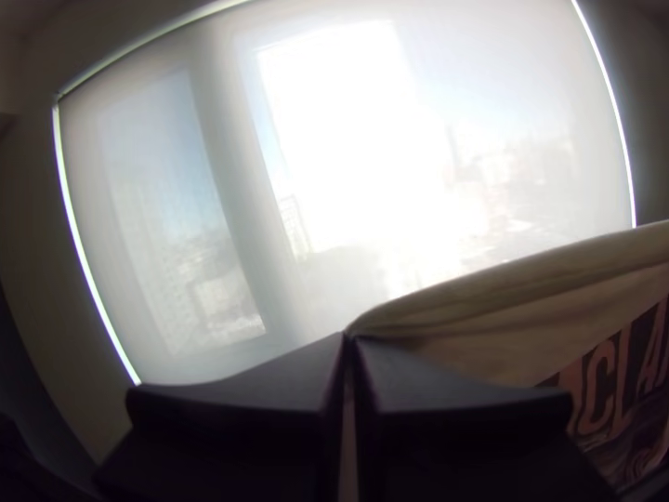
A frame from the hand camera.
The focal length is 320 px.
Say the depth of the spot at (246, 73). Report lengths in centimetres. 60.2 centimetres.
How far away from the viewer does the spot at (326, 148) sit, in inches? 26.0 inches.
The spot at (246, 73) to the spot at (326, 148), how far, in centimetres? 24.8 centimetres.
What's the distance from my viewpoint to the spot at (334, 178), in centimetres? 68.0 centimetres.
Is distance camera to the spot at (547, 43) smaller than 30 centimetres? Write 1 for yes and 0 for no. 0
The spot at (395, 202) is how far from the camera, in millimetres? 699 millimetres.
